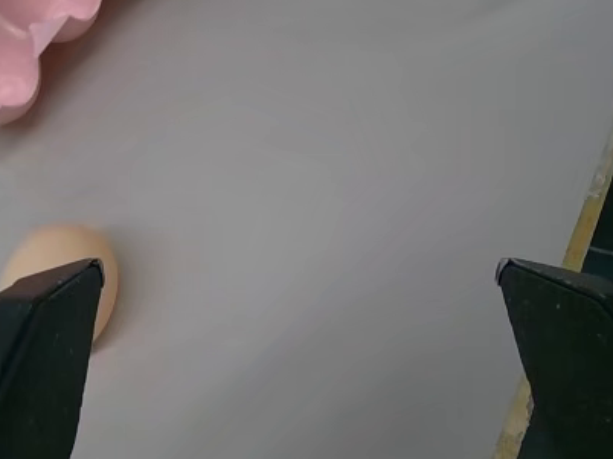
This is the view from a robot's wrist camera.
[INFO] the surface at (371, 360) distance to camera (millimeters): 199
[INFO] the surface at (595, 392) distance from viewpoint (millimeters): 80
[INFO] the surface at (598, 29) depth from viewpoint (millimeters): 265
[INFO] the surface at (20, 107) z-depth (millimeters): 226
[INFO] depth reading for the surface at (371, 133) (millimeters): 240
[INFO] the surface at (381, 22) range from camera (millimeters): 264
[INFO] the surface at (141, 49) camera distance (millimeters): 258
